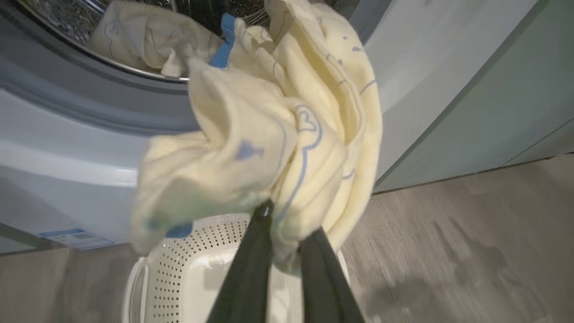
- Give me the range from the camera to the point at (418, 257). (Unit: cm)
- 51.3 centimetres.
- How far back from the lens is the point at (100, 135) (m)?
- 0.216 metres.
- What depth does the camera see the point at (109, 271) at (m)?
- 0.446 metres.
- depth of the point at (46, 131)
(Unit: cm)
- 19.5 centimetres.
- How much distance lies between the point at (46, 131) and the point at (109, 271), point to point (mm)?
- 391 millimetres.
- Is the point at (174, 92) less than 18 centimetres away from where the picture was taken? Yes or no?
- No.
